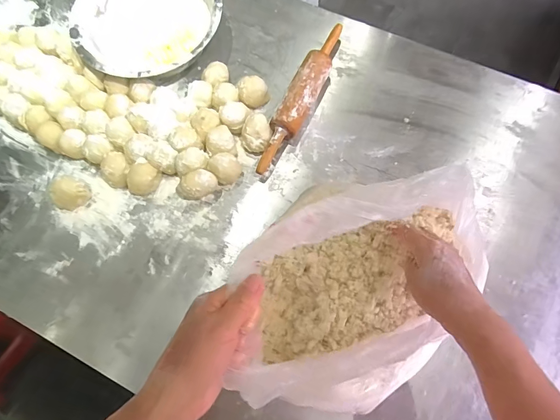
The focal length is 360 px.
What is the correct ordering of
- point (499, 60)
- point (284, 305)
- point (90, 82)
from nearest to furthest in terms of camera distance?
point (284, 305)
point (90, 82)
point (499, 60)

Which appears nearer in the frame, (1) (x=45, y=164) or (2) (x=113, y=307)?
(2) (x=113, y=307)

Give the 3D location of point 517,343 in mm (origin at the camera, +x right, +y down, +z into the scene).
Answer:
(202, 113, 305)

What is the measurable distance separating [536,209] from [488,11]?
59.61 inches

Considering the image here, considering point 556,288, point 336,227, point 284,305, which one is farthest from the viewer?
point 556,288

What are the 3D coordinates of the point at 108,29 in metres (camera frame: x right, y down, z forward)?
(-0.339, -0.357, 0.711)

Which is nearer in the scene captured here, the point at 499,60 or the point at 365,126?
the point at 365,126

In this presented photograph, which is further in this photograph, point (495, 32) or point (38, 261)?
point (495, 32)

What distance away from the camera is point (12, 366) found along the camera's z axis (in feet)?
4.068

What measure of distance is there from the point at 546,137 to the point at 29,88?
3.204 feet

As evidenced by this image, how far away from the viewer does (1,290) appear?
613mm

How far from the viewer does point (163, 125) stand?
2.099ft

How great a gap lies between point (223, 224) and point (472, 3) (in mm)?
1793

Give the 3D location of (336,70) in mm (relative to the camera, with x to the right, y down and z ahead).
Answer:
(112, -276, 712)

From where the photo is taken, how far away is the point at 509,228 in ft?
2.006

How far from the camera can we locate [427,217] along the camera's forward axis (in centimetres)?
50.4

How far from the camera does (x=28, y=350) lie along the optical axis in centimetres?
125.6

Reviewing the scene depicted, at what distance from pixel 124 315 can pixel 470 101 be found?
2.390ft

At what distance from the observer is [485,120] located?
2.212ft

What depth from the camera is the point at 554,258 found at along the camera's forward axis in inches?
23.12

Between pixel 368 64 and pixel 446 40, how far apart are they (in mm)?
1245

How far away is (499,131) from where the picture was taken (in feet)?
2.197

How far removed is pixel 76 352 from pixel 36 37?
60.6 centimetres
